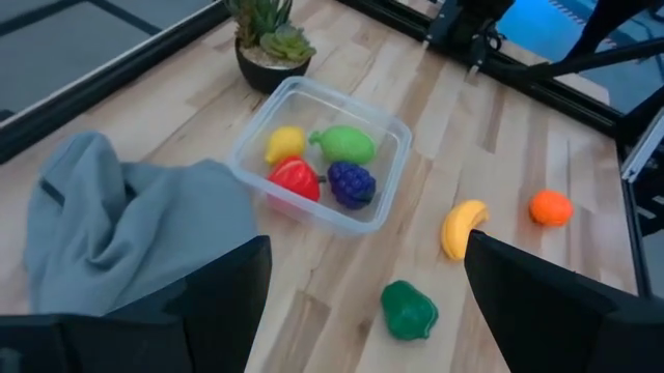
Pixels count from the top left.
[request] If you average the pixel positions of the banana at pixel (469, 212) and the lemon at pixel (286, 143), is the result to the left or right of the banana?
A) left B) right
[reply] A) left
[request] Starting at the middle of the photo, does the path to the banana head away from or towards the left border?
A) away from B) towards
[reply] A) away from
[request] Rotating the picture 90 degrees counterclockwise, which would sit farther right, the lemon or the banana?
A) the banana B) the lemon
[reply] A) the banana
[request] Suppose the robot wants the grey cloth at pixel (132, 222) to leave its view as fast as possible. Should it rotate the camera left or right?
A) right B) left
[reply] A) right
